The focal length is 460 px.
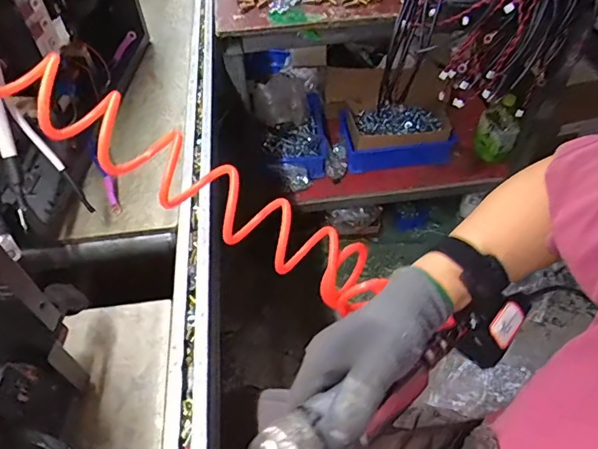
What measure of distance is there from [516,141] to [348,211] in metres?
0.460

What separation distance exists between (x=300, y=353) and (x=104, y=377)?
0.831 m

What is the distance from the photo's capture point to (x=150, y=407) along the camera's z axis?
44.2 cm

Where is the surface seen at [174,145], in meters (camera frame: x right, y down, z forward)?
(-0.112, -0.072, 0.416)

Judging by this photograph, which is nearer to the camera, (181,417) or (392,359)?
(392,359)

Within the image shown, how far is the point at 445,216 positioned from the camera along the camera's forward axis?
1414mm

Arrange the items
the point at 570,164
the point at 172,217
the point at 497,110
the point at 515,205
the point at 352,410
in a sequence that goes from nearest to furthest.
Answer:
the point at 352,410, the point at 570,164, the point at 515,205, the point at 172,217, the point at 497,110

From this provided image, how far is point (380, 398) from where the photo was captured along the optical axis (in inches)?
11.31

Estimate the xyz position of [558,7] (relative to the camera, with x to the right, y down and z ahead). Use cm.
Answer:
(46.9, -39.2, 83.1)

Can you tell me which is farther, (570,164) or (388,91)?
(388,91)

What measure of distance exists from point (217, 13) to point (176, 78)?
0.177 metres

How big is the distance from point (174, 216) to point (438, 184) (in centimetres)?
83.3

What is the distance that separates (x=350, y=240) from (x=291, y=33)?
70.3 centimetres

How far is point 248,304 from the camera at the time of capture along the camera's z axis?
121.7cm

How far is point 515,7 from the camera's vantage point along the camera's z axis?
817 mm

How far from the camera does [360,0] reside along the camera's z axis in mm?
870

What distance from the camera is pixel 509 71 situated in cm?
88.9

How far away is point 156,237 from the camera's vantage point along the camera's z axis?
1.967 feet

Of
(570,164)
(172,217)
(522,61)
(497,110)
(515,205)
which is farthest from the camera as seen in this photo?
(497,110)

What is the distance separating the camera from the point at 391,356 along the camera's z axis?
30.2 cm

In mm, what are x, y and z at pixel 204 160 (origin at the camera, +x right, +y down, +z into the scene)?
(-136, -93, 662)

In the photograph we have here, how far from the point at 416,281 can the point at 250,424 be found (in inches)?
12.70

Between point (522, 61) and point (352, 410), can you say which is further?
point (522, 61)
